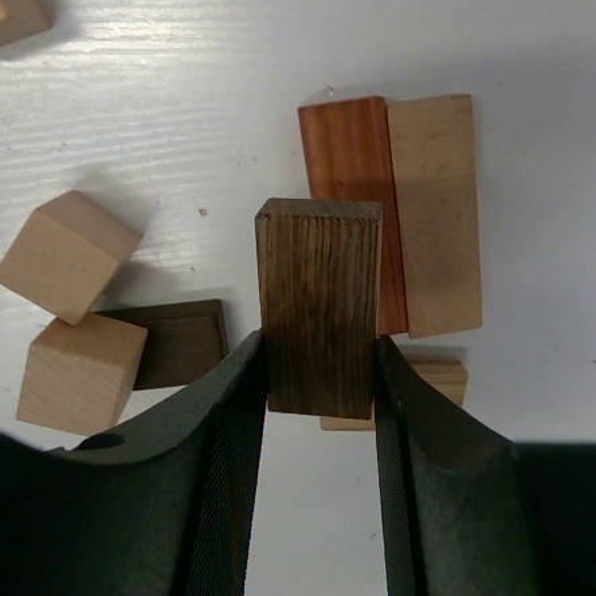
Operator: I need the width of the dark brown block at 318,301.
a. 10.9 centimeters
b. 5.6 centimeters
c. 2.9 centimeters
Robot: c
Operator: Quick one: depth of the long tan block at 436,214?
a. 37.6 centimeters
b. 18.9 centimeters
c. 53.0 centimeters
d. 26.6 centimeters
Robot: b
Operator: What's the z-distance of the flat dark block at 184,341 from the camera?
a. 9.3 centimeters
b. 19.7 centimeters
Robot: b
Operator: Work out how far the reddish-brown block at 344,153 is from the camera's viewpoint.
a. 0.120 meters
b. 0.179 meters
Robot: b
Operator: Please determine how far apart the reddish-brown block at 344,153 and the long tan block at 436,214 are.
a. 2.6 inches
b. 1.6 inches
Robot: b
